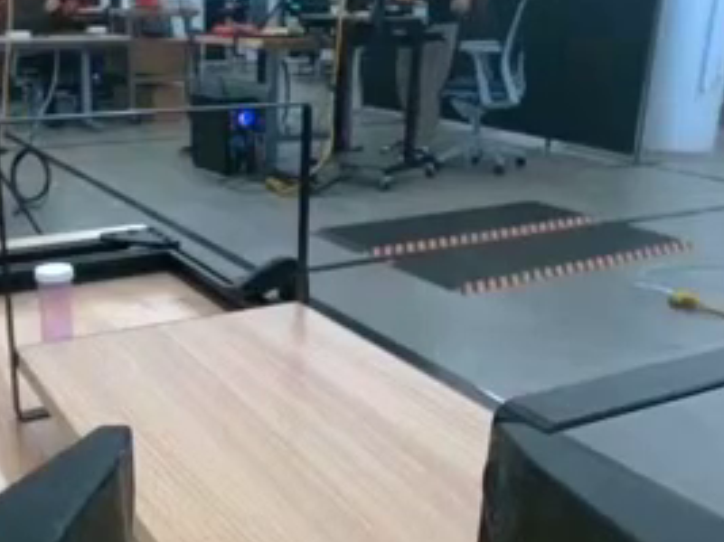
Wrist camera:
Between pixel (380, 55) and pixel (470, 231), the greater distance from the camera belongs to pixel (380, 55).
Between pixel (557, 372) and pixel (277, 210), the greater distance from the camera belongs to pixel (277, 210).
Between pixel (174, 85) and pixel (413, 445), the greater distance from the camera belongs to pixel (174, 85).
